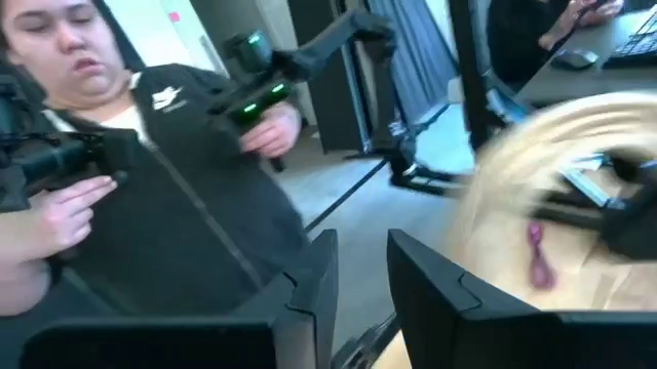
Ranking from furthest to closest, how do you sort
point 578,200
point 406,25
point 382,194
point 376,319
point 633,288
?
point 406,25
point 382,194
point 376,319
point 578,200
point 633,288

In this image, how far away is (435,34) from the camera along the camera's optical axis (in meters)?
2.997

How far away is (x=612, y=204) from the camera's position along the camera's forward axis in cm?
53.9

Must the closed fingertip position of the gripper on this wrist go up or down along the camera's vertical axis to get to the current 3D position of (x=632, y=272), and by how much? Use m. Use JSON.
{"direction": "down", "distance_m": 0.114}

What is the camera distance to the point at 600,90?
813 mm

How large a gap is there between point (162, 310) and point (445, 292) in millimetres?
758

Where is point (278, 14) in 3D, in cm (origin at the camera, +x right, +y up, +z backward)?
(-54.5, 165.1, -320.8)

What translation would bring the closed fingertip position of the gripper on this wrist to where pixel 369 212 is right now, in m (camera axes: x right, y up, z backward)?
(0.227, -0.175, -2.206)

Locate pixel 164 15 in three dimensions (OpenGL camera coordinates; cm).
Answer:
(-150.8, 150.0, -291.9)

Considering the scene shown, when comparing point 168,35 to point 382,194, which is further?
point 168,35

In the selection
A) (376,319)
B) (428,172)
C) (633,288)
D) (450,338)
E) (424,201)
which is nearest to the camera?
(450,338)

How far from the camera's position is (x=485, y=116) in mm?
588

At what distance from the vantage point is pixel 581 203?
61.8cm

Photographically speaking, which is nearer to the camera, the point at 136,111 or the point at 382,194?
the point at 136,111

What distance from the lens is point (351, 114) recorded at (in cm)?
289.0

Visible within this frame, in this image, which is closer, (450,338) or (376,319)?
(450,338)

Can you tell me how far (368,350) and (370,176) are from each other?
2.233 m

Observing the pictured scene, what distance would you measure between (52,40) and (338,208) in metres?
2.091

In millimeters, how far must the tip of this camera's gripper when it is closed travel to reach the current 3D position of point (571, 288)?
557

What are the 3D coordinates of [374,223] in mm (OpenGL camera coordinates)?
(259, -257, -2194)

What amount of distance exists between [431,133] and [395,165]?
86.81 inches

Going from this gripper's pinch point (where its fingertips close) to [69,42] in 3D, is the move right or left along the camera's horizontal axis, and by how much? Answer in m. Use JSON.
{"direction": "left", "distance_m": 0.417}

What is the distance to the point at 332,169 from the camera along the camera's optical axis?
305.9cm

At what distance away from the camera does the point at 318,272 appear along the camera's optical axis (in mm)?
74

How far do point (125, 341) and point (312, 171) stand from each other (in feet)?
10.360

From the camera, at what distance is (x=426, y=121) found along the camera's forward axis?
3112 millimetres
